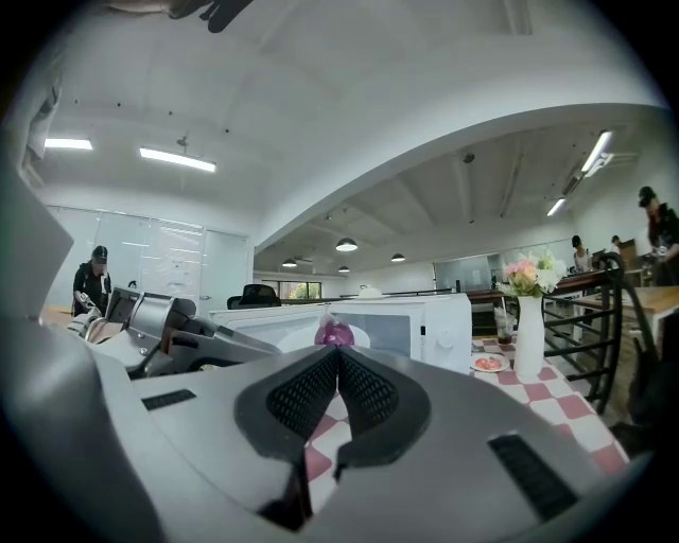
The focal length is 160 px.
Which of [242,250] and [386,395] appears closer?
[386,395]

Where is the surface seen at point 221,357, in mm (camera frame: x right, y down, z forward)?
(-101, 76, 108)

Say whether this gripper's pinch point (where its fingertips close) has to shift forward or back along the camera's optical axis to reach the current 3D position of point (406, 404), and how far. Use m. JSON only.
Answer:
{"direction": "back", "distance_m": 0.060}

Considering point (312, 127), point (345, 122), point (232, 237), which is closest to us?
point (345, 122)

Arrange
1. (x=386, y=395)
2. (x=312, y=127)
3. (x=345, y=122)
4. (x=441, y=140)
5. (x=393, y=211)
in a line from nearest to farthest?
1. (x=386, y=395)
2. (x=441, y=140)
3. (x=345, y=122)
4. (x=312, y=127)
5. (x=393, y=211)

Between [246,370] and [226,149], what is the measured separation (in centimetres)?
372.6

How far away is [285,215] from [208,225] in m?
1.857

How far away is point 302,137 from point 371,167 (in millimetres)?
1706

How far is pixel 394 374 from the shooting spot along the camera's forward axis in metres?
0.065

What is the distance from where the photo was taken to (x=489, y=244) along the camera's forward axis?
11.957 ft

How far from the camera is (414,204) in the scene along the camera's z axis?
3529 mm

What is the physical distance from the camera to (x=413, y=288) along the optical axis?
16.707 feet

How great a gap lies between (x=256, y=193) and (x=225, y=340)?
4252 millimetres

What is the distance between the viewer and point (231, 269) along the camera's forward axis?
3079mm

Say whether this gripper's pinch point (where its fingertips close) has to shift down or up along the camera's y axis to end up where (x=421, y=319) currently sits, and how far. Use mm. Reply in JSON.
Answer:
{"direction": "down", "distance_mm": 71}

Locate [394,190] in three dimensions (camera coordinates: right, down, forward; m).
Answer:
(1.157, -1.692, 3.160)

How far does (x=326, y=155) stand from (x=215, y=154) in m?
2.293

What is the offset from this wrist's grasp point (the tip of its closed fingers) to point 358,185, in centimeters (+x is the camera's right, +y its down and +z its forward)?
(19.8, -95.8, 150.4)

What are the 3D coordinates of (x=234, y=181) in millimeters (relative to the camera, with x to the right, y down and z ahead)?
(-2360, -1951, 2959)

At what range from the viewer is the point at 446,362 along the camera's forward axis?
281mm

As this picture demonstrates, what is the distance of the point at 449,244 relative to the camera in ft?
14.475

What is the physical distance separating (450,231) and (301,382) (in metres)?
5.644

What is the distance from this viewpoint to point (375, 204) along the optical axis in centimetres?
366.3

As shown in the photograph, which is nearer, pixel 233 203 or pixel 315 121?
pixel 315 121

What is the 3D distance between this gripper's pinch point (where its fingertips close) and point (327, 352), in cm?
1.4

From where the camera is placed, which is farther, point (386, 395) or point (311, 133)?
point (311, 133)

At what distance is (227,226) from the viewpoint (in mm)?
3031
